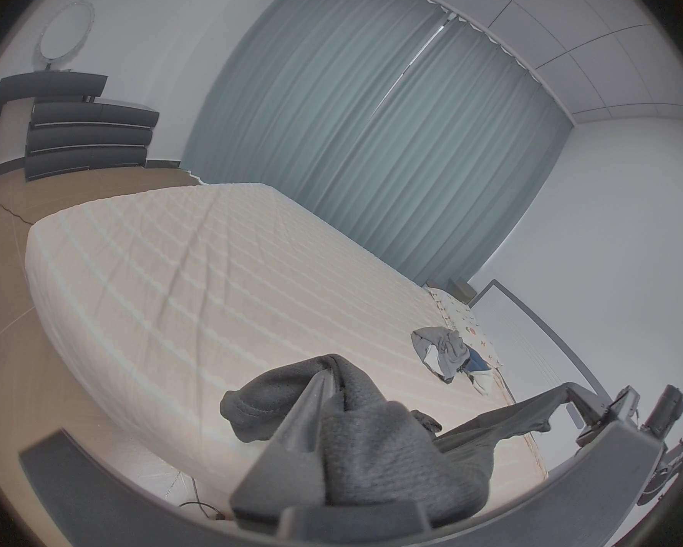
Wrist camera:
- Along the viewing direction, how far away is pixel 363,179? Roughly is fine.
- Estimated at 5 feet.
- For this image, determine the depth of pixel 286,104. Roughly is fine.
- Pixel 286,104 sits about 5 feet away.
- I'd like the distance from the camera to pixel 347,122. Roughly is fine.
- Approximately 5 feet.
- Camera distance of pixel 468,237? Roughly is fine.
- It's roughly 6 feet from the lens.
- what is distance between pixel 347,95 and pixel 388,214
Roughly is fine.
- 4 feet or so.
